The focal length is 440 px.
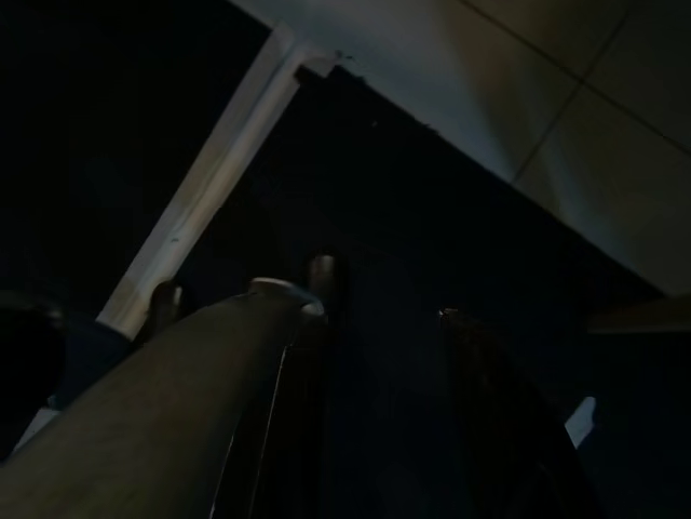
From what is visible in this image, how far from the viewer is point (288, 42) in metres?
0.635

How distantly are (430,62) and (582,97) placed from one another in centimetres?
22.8

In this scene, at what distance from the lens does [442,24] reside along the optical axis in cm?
62.9

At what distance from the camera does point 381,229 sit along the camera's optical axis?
2.111 ft

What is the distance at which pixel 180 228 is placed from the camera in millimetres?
653

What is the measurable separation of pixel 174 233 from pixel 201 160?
0.380 ft

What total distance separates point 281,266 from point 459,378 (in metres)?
0.577

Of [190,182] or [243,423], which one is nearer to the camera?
[243,423]

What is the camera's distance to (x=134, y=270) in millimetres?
660

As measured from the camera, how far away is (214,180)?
2.131 feet

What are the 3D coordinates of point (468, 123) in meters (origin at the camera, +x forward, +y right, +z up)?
(0.633, 0.177, 0.188)

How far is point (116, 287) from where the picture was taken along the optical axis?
0.660m

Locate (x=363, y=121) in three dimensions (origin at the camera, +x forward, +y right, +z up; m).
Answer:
(0.641, 0.025, 0.193)

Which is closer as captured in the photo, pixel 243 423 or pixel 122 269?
pixel 243 423

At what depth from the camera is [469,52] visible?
24.80 inches

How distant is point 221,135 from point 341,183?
0.630ft

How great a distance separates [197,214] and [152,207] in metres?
0.068

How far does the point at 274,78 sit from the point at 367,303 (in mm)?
358

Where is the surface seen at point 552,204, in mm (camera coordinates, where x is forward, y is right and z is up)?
(636, 301, 71)

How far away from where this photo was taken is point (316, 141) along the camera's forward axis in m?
0.648
